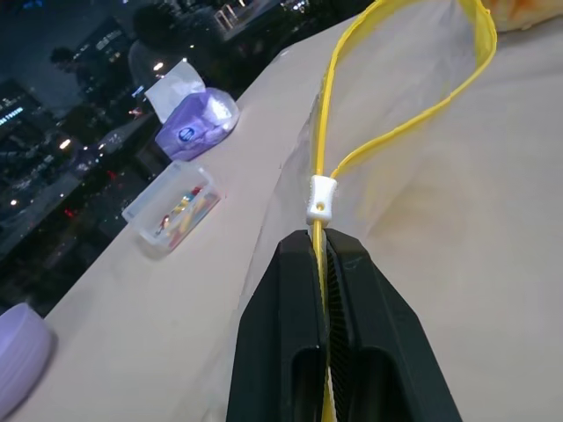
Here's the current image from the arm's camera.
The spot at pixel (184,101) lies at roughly 0.552 metres from the camera.
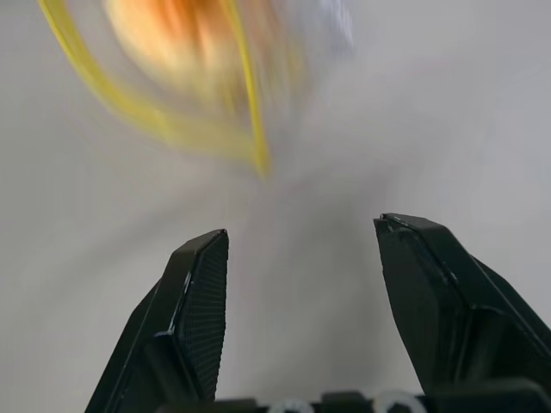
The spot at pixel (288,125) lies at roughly 0.176 metres from the camera.
